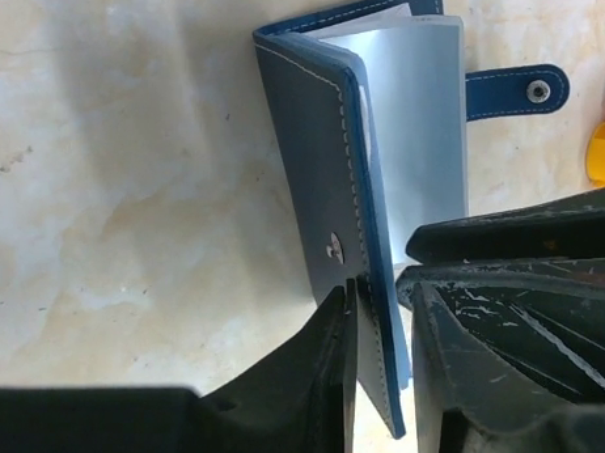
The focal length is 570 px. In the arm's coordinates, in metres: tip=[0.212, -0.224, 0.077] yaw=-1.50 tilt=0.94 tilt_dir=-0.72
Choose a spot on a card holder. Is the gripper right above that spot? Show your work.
Card holder: at (314, 73)
Where the gripper would land: (251, 244)
Offset right in the image ≈ -0.014 m (as if seen from straight overhead; perspective puts the point's pixel right of the landing spot)
Offset up in the image ≈ 0.057 m
Image right, in the arm's axes = (cos(yaw), sin(yaw)) = (cos(-1.50), sin(-1.50)) = (0.071, -0.997)
Image up, in the arm's axes = (-sin(yaw), cos(yaw)) = (0.997, 0.071)
Move = offset right × image right + offset up × image up = -0.014 × (0.071, -0.997) + 0.057 × (0.997, 0.071) = (0.056, 0.018) m
Target = tip + move = (0.212, -0.224) + (0.056, 0.018) = (0.268, -0.206) m
Length of the move = √(0.056² + 0.018²) = 0.059 m
Lined up (within 0.02 m)? 0.059 ≥ 0.02, so no
